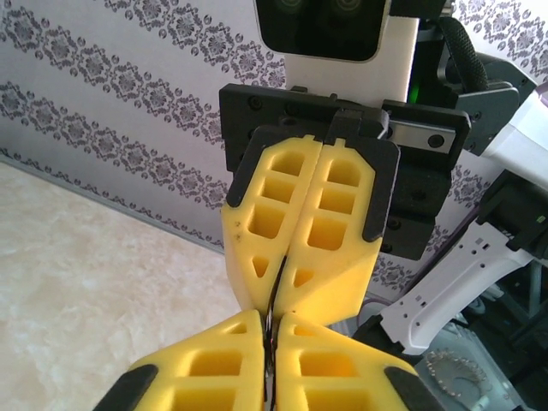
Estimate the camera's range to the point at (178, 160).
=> 68.2 centimetres
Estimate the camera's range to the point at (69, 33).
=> 57.0 centimetres
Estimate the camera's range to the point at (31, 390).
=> 33.5 centimetres
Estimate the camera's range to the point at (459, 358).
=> 78.2 centimetres
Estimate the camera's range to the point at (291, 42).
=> 11.9 centimetres
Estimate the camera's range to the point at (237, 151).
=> 16.0 centimetres
